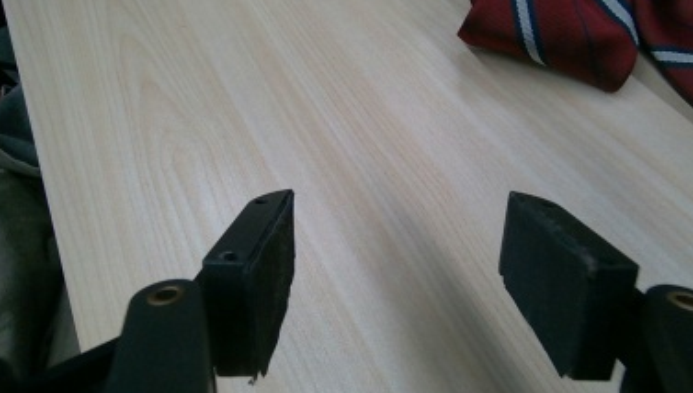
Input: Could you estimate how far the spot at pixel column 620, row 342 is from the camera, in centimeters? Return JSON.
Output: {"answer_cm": 6.8}
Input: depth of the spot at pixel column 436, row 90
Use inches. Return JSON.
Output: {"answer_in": 6.7}
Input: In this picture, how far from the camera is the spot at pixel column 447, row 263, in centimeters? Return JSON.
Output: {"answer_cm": 14.4}
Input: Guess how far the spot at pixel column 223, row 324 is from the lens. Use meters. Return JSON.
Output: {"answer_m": 0.071}
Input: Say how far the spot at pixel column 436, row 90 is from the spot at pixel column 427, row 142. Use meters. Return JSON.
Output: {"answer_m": 0.025}
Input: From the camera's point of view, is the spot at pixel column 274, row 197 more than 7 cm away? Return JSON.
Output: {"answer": true}
